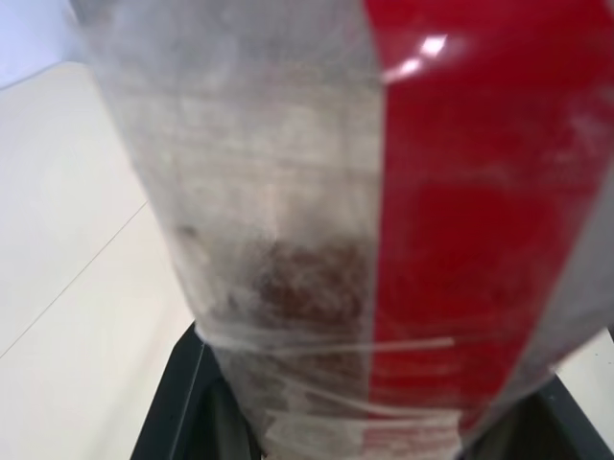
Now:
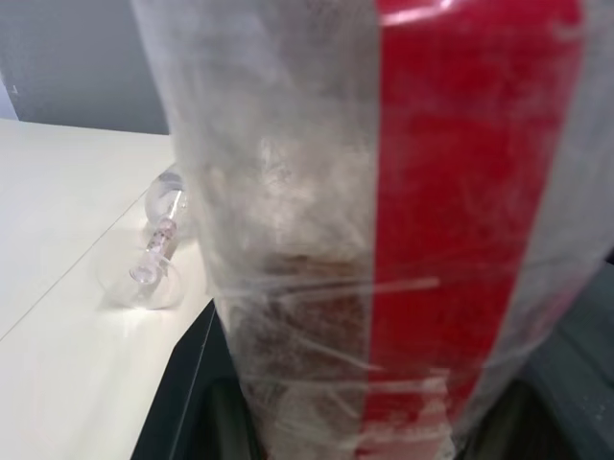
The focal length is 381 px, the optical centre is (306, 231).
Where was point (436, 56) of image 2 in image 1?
moved
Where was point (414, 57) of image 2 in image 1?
moved
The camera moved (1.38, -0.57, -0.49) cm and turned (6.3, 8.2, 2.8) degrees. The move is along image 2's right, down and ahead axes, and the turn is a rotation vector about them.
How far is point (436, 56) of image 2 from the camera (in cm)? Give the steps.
Match in image 1: it moved, so can't triangulate
Depth by eye ≈ 9.7 cm
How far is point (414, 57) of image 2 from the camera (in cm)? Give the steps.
Match in image 1: it moved, so can't triangulate
Depth by eye ≈ 9.8 cm
